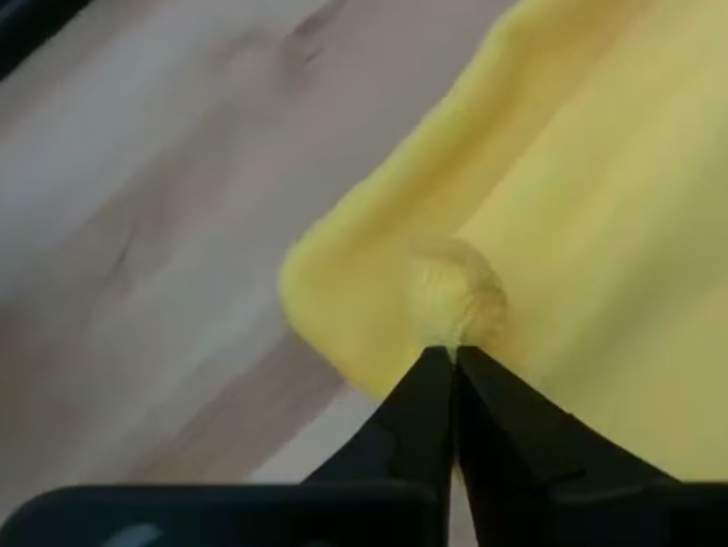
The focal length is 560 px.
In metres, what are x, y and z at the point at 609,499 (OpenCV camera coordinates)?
(0.019, 0.018, 0.043)

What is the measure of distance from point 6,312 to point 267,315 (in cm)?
11.4

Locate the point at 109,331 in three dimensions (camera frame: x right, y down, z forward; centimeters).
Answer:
(-9.8, 2.2, 22.2)

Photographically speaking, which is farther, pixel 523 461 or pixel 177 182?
pixel 177 182

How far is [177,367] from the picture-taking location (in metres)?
0.21

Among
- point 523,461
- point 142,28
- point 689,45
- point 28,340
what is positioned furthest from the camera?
point 142,28

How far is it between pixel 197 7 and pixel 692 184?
0.22m

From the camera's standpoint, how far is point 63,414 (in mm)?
217

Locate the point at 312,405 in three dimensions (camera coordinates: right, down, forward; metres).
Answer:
(-0.018, 0.045, 0.194)

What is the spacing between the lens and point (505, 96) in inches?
7.67

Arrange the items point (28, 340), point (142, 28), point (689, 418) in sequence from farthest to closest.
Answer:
point (142, 28) > point (28, 340) > point (689, 418)

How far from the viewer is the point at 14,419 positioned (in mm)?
221

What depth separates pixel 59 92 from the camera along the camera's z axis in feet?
0.86

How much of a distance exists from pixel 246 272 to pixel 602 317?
5.00 inches

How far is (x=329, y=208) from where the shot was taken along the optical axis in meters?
0.21

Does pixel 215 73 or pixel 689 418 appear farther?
pixel 215 73

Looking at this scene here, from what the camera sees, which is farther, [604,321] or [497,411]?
[604,321]

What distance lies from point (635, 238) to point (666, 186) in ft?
0.06

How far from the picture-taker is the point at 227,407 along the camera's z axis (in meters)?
0.20

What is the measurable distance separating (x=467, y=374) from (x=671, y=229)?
11.3 cm

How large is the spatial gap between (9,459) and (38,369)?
0.112 ft

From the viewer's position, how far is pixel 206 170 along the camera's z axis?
23.1 cm

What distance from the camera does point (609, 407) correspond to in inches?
6.47
